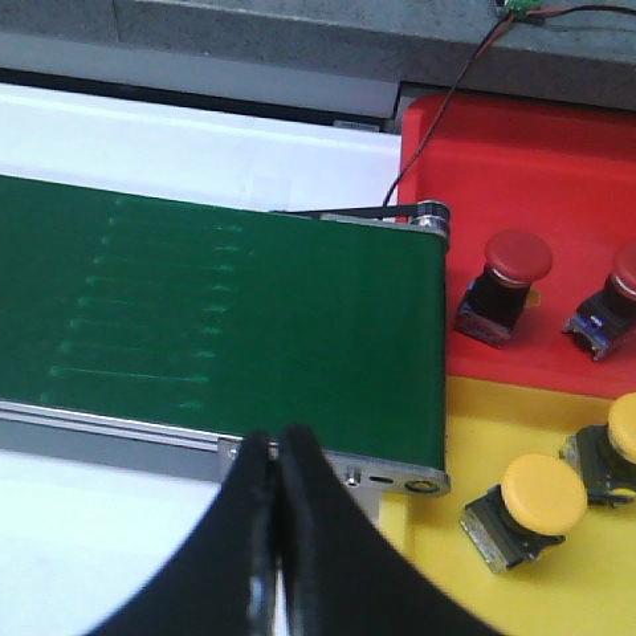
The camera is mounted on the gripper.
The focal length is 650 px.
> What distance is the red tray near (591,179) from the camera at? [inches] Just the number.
20.7
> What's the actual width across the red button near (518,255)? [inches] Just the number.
1.5
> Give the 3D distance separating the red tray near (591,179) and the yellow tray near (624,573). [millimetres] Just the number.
306
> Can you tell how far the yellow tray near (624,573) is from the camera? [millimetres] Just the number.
354
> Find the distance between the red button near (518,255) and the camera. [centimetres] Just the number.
38.2
